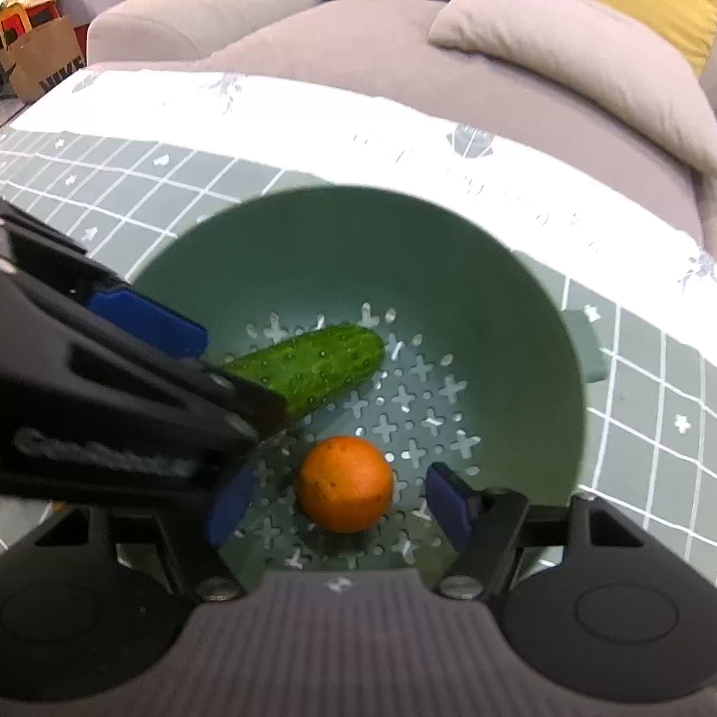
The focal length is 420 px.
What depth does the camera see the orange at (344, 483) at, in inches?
Maybe 6.7 in.

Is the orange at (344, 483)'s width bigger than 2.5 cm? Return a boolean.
True

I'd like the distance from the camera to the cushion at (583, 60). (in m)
About 0.330 m from the camera.

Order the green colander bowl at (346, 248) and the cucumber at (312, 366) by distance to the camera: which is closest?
Should be the cucumber.

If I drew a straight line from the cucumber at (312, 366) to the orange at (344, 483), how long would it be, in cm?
The distance is about 5.2 cm.

